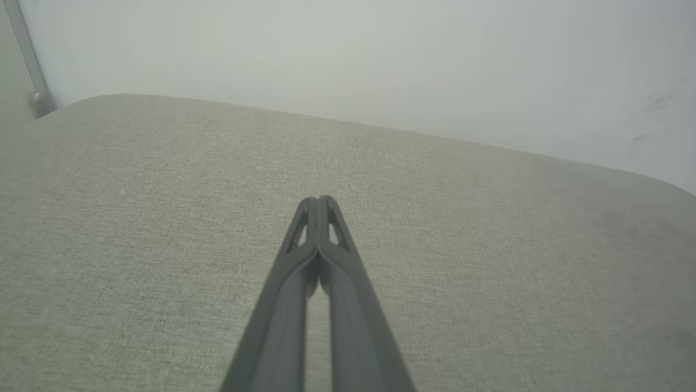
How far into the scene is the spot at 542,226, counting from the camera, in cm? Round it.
32 centimetres.
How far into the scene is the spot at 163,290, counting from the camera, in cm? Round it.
19 centimetres.
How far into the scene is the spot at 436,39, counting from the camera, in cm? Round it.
58 centimetres.
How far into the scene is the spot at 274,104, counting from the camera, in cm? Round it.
65 centimetres.
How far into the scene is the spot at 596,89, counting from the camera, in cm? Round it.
64 centimetres.
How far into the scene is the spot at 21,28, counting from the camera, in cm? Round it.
53 centimetres.
